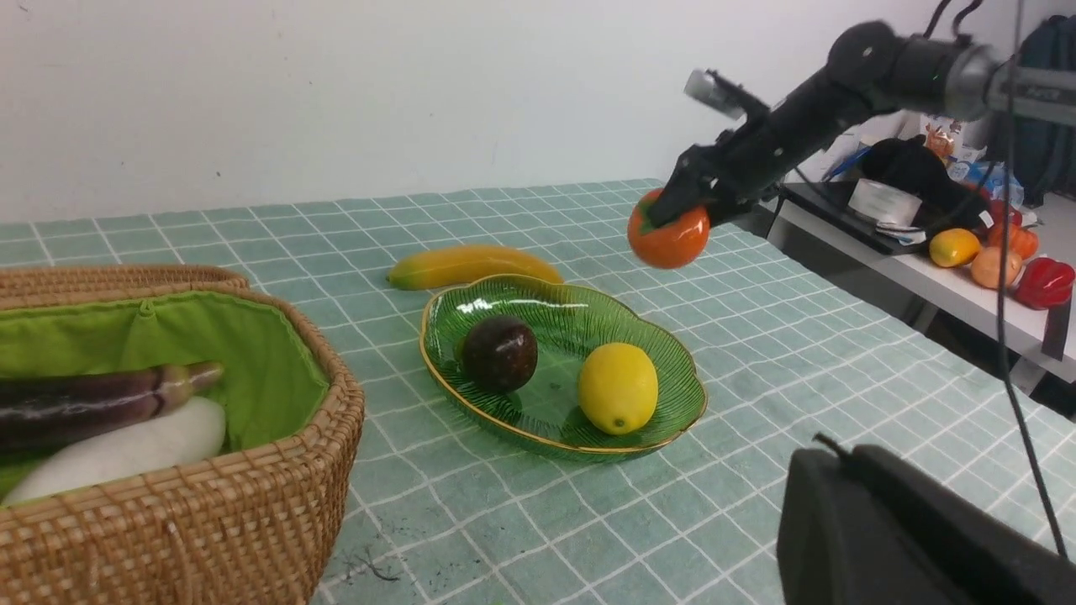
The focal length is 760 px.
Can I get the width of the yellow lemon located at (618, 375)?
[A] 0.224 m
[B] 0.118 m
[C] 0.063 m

C

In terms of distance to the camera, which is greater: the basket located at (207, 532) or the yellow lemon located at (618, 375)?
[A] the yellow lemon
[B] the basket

A

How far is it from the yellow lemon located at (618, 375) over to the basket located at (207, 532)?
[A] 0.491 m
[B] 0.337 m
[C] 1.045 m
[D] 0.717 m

B

